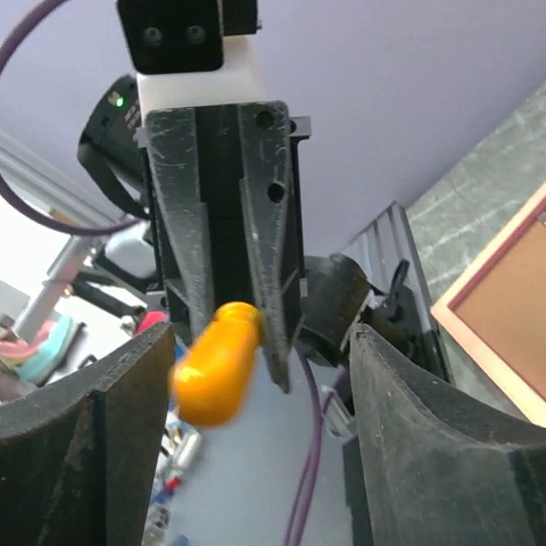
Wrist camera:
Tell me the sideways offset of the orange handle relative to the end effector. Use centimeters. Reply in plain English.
0.9 cm to the left.
